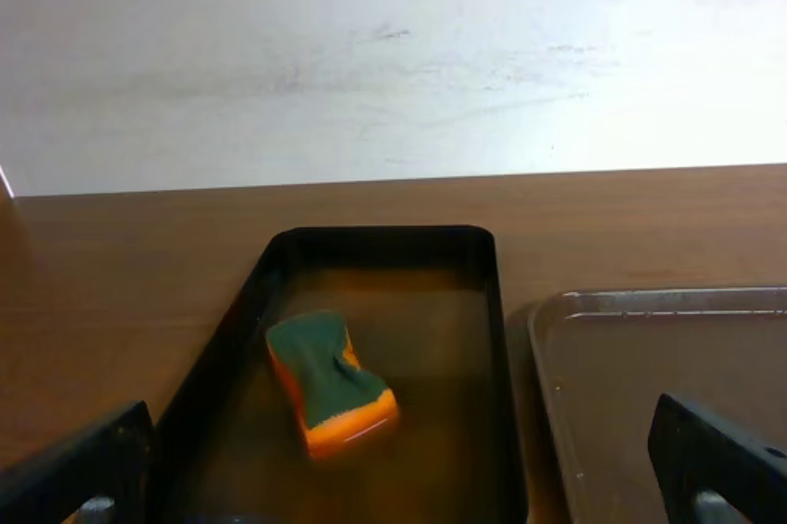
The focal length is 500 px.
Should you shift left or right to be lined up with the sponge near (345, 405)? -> left
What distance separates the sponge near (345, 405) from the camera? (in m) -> 0.283
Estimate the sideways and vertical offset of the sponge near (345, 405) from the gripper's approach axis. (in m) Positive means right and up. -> (-0.034, -0.133)
